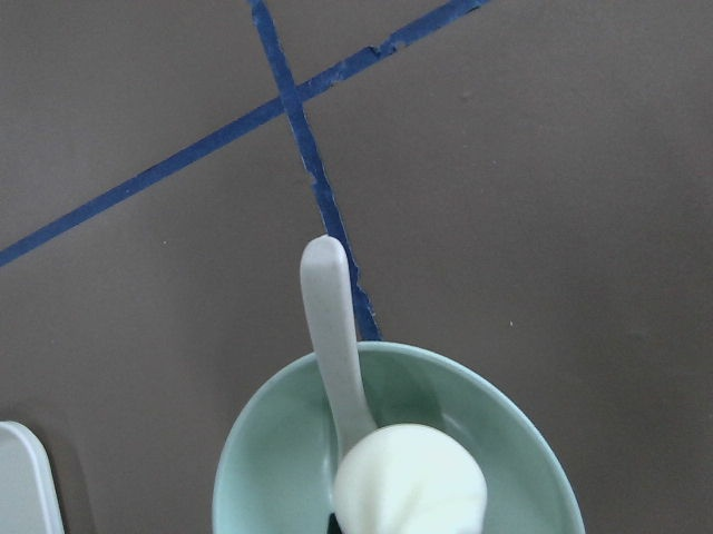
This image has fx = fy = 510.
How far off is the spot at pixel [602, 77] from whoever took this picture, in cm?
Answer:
21.5 centimeters.
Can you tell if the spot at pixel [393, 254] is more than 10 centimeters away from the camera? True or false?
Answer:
True.
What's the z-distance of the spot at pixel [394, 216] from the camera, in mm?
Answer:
244 millimeters.
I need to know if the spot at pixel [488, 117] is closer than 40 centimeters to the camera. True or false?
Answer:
True.
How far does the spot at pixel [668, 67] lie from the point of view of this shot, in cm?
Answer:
20.7 centimeters.
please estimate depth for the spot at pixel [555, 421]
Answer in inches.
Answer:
8.5 inches.
